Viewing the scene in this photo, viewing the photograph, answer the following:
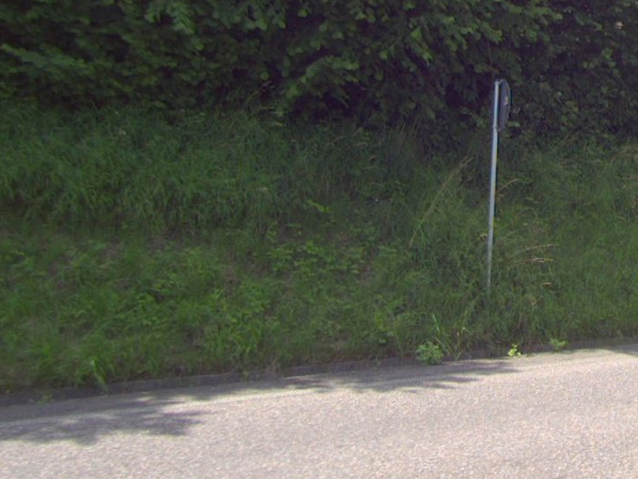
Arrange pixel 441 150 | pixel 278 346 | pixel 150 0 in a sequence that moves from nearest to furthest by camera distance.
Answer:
pixel 278 346
pixel 150 0
pixel 441 150

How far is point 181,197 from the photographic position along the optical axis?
9.51 m

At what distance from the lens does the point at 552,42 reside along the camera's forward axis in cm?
1307

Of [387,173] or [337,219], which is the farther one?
[387,173]

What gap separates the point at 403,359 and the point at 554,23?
743cm

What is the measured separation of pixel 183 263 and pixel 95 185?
3.95ft

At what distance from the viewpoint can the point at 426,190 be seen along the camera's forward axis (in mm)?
10720

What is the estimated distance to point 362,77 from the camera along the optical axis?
11.8 meters

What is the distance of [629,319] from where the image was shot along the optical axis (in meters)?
10.2

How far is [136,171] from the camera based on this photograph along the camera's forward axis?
9412mm

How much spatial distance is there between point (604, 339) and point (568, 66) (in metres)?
5.88

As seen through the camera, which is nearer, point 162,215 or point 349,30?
point 162,215

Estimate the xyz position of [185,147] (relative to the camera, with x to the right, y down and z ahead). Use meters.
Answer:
(-1.39, -0.97, 10.02)

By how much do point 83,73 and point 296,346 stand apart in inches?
155

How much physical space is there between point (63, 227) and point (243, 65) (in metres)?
3.29

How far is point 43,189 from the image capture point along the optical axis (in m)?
9.14

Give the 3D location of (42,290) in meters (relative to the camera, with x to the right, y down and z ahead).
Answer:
(-2.32, 0.42, 8.37)

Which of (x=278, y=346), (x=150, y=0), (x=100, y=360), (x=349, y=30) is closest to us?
(x=100, y=360)

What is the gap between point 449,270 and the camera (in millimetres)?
9806

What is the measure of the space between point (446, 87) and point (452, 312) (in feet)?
18.9

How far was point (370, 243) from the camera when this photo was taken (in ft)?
33.1

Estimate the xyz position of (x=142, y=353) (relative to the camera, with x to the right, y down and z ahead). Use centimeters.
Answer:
(-144, 93, 801)
